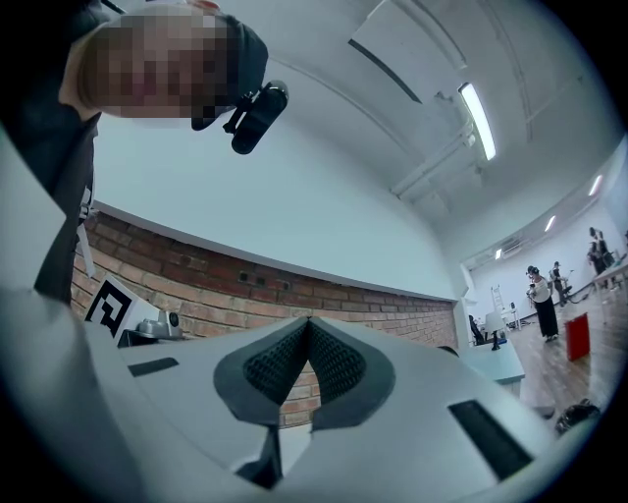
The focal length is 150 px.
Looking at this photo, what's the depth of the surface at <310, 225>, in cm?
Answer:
about 74.1 cm
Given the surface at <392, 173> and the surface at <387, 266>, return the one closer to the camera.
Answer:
the surface at <387, 266>
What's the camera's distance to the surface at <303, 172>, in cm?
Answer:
about 93.1 cm
